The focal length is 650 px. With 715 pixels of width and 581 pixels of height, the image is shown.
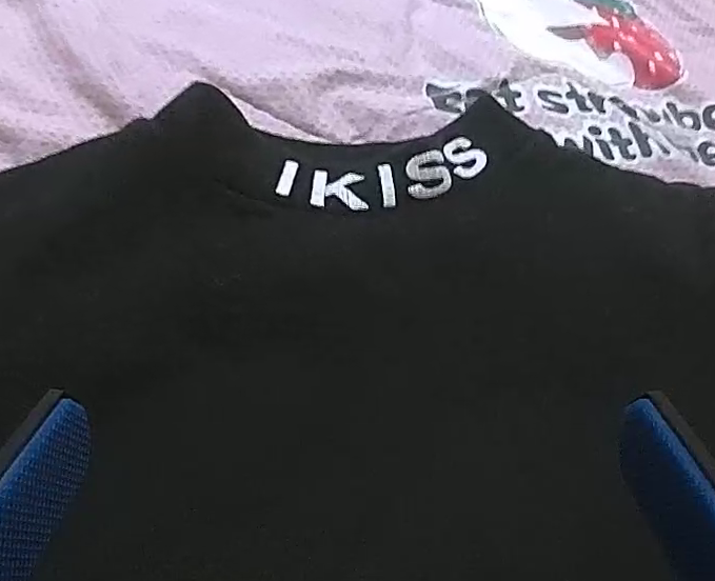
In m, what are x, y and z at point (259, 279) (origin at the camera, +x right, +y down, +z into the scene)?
(-0.034, -0.004, 0.221)

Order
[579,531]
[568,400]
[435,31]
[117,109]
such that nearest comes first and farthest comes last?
[579,531] → [568,400] → [117,109] → [435,31]

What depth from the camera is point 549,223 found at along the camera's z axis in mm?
258

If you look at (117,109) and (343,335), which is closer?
(343,335)

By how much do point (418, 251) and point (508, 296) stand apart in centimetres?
3.7

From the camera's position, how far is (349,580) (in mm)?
174

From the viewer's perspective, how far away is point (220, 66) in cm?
27.8

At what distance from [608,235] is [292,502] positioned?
0.169 metres

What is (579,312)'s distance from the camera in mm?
238

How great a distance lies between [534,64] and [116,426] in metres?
0.275

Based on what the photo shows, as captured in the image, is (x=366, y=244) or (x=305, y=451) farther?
(x=366, y=244)

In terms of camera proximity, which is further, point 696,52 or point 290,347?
point 696,52

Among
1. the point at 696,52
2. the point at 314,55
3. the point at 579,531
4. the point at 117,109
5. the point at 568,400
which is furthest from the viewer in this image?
the point at 696,52

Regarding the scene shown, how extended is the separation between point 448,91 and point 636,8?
0.197 metres

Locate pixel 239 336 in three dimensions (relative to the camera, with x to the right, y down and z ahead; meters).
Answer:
(-0.038, 0.015, 0.208)

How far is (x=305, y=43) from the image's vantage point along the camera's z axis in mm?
301

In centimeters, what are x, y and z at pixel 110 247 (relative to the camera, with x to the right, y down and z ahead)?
(-8.5, -1.3, 21.1)

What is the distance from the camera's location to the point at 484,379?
21.7 centimetres

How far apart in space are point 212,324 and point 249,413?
0.106ft

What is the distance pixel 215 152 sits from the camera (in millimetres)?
239

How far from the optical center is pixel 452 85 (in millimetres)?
306

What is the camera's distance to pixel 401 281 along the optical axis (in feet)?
0.762

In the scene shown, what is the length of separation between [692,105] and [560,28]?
3.66 inches
